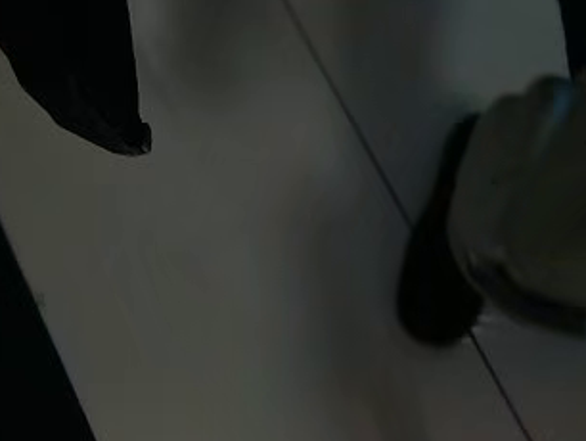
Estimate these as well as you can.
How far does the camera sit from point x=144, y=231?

~24.8in.

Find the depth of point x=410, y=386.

~24.0in.

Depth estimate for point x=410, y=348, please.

~24.3in.

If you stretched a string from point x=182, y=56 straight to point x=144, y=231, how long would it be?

~6.0in.

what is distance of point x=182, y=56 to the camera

~25.7in.

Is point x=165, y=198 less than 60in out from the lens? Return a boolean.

True

